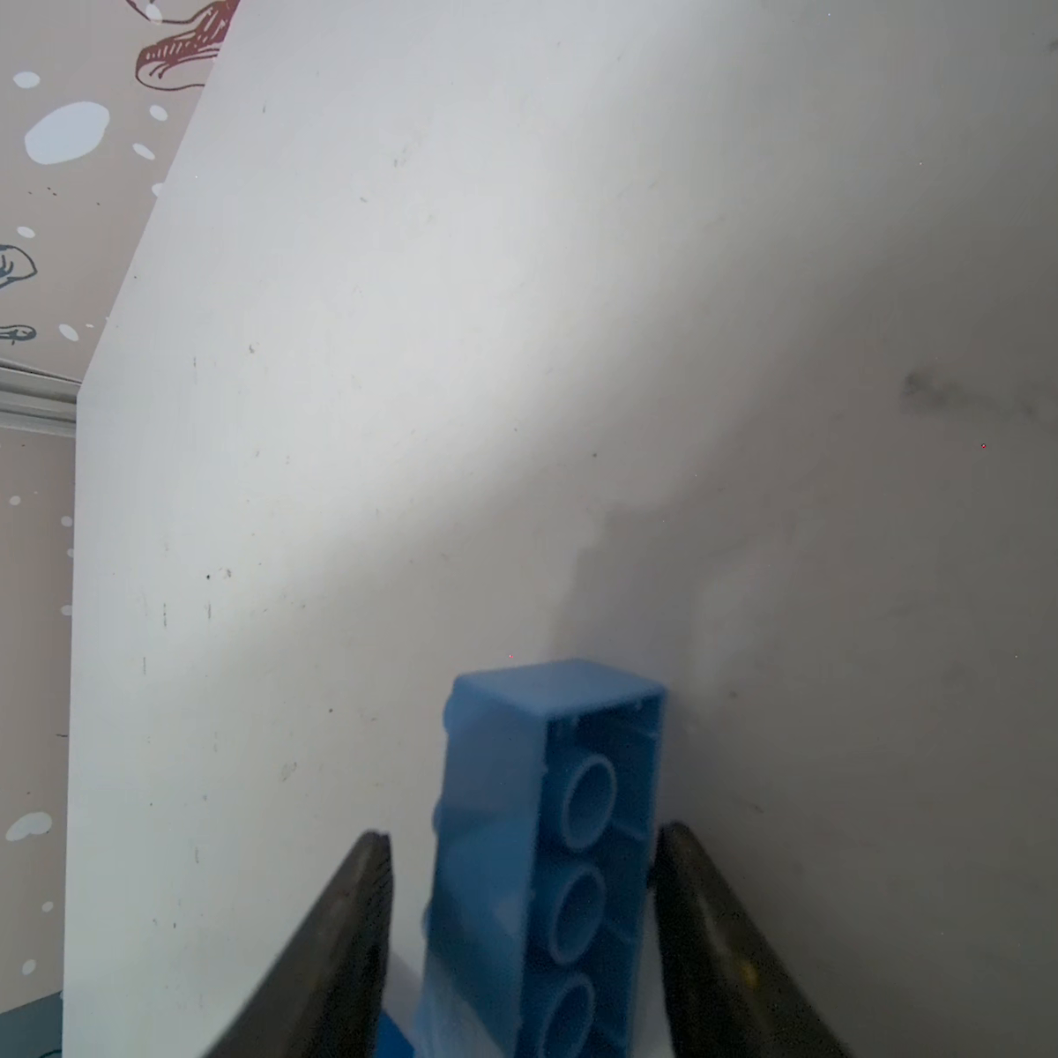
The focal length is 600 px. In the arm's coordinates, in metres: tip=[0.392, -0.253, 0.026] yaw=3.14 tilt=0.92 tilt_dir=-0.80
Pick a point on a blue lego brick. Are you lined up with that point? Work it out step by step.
Blue lego brick: pixel (552, 997)
Spot straight below the gripper: (517, 853)
Gap right in the image ≈ 0.015 m
Gap up in the image ≈ -0.011 m
Image right, in the arm's axes = (cos(yaw), sin(yaw)) = (cos(3.14), sin(3.14)) = (-1.000, 0.002)
Image up, in the arm's axes = (-sin(yaw), cos(yaw)) = (-0.002, -1.000)
Move = gap right × image right + gap up × image up = 0.015 × (-1.000, 0.002) + (-0.011) × (-0.002, -1.000) = (-0.015, 0.011) m
New position = tip + move = (0.392, -0.253) + (-0.015, 0.011) = (0.377, -0.242) m
Distance to move = √((-0.015)² + 0.011²) = 0.019 m
Lined up (within 0.02 m)? 0.019 < 0.02, so yes
